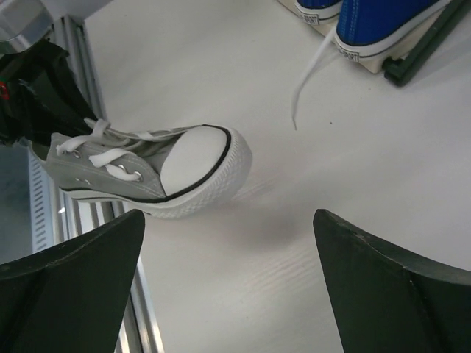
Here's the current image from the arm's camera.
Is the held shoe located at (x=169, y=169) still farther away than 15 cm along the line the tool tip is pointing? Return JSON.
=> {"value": false}
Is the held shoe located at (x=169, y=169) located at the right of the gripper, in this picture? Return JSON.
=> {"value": false}
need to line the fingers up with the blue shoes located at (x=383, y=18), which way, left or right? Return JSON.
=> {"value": "right"}
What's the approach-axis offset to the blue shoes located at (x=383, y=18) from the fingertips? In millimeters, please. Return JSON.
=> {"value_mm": 236}
